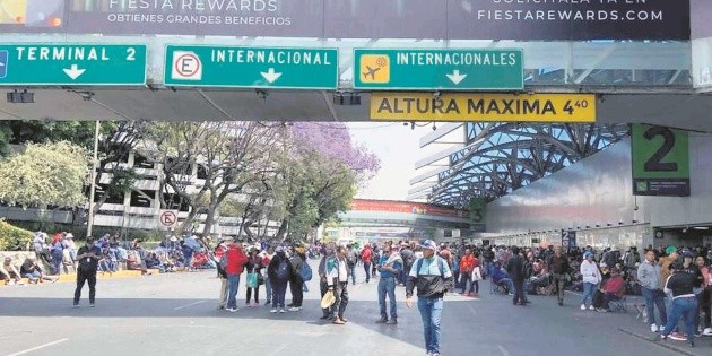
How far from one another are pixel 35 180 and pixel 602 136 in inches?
1063

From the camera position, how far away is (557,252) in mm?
20406

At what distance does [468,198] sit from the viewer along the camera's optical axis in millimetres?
75812

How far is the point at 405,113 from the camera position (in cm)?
1239

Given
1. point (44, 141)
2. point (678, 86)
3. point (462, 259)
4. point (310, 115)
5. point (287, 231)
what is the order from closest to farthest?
point (678, 86) → point (310, 115) → point (462, 259) → point (44, 141) → point (287, 231)

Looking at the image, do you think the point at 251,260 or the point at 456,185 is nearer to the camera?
the point at 251,260

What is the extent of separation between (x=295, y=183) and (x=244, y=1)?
32.4 meters

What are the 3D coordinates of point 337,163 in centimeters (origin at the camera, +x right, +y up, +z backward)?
(-133, 104, -4575)

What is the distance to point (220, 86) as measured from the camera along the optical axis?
1220cm

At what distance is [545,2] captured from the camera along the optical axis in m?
12.3

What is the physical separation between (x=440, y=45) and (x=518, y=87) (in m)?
1.70

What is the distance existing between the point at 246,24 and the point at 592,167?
22.7 meters

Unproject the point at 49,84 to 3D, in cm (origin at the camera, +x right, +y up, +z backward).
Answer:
(-588, 180, -1234)

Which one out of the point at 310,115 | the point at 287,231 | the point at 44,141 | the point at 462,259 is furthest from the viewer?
the point at 287,231

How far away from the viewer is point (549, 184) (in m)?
39.3

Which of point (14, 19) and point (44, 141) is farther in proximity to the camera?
point (44, 141)

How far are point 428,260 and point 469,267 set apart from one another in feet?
39.5

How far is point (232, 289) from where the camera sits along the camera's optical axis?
1528 centimetres

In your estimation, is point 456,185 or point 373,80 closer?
point 373,80

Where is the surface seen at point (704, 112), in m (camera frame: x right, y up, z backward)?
(7.79, 1.47, -14.39)

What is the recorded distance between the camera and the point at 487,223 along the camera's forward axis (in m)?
68.3

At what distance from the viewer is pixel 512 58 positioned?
39.5ft

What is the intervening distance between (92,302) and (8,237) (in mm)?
12431
